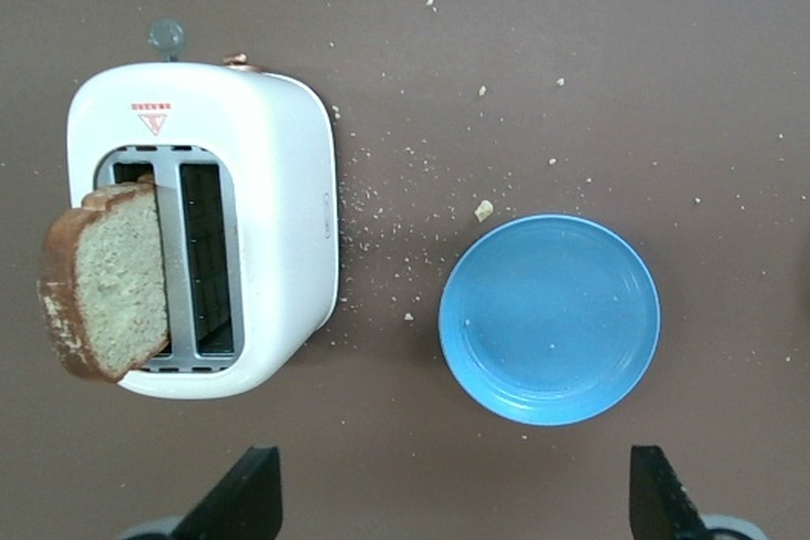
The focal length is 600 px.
Query: from the fingertips, is the slice located at (103, 292) under 50 centimetres away
Result: yes
Query: from the fingertips, is the toaster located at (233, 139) under 10 centimetres away
Result: no
Query: from the fingertips, is the blue plate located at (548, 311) under 26 centimetres away
Result: no
